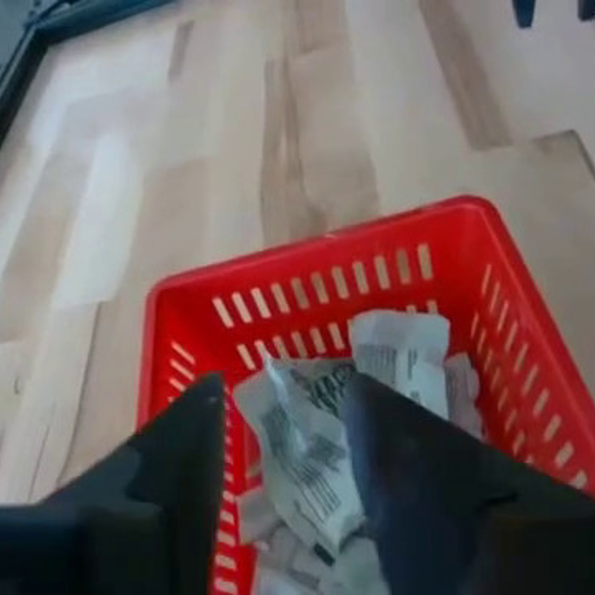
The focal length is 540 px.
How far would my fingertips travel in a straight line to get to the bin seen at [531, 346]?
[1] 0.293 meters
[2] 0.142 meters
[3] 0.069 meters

[3] 0.069 meters

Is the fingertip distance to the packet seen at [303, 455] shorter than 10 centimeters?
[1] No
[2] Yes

[2] Yes

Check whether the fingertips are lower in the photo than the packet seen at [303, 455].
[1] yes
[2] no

[2] no

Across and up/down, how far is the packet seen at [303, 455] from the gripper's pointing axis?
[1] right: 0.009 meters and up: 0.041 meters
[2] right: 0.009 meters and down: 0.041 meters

[2] right: 0.009 meters and down: 0.041 meters

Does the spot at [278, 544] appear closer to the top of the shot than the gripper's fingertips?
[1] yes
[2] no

[2] no

